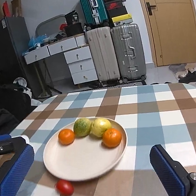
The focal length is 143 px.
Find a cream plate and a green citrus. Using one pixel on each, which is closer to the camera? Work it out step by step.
Cream plate: at (62, 164), depth: about 29.7 cm
Green citrus: at (82, 126), depth: about 34.9 cm
Depths: 29.7 < 34.9
Closer: cream plate
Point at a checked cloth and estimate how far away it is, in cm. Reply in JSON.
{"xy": [166, 109], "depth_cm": 37.9}
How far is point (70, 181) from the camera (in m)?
0.26
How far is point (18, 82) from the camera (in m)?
1.11
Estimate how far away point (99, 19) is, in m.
1.50
